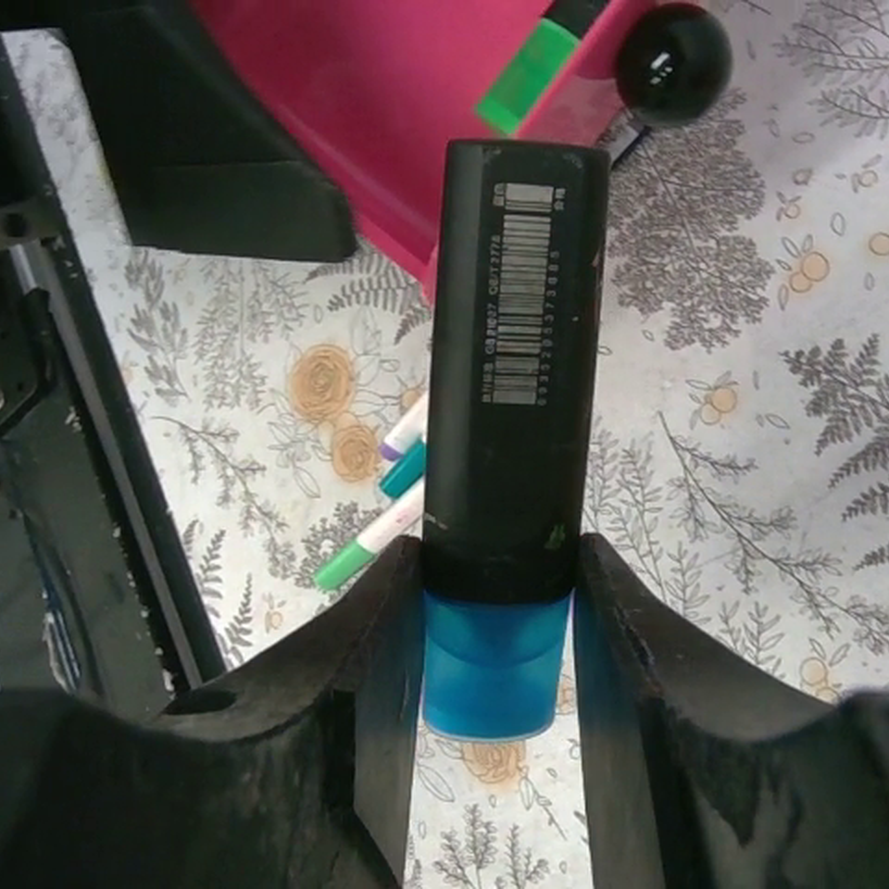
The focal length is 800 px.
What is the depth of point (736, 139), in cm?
32.2
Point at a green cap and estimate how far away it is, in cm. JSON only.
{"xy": [515, 82], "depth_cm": 22.6}
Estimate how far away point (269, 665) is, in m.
0.086
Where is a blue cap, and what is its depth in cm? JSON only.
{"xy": [493, 643], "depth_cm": 13.7}
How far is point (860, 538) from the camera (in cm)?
28.5
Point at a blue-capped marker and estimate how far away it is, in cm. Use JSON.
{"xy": [521, 254], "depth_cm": 11.5}
